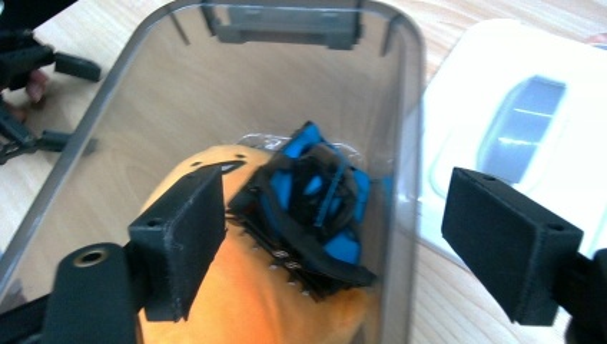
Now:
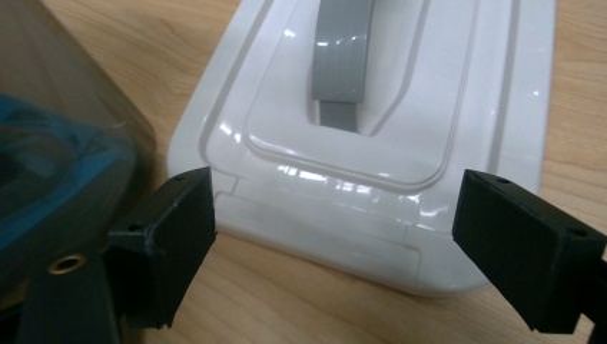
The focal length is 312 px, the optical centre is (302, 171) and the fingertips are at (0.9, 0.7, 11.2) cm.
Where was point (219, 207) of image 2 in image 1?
[418, 222]
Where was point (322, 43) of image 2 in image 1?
[501, 139]
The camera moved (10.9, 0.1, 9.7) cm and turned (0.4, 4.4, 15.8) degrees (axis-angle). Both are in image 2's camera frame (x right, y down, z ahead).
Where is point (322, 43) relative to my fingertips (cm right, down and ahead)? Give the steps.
Match in image 1: (501, 139)
Lens distortion: small
With the camera's turn undone = (501, 139) rotated by (-0.4, -4.4, -15.8) degrees = (454, 95)
Shift in x = 454 - 322 = 132 px
Pixels from centre = 454 - 302 = 152 px
Depth = (focal length * move right - pixels from centre * move ahead) / shift = (312 * 10.9 - 152 * 9.7) / 132 = (3400.8 - 1474.4) / 132 = 1926.4 / 132 = 14.6 cm
Right of the camera = (x - centre x) * depth / focal length = (322 - 302) * 14.6 / 312 = 0.9 cm
Down from the camera = (y - centre y) * depth / focal length = (43 - 171) * 14.6 / 312 = -6.0 cm
Offset = (right, down, depth) - fingertips = (0.9, -6.0, 14.6) - (0.9, 0.7, 11.2) = (0.0, -6.7, 3.4) cm
Is that point where the fingertips would close? no
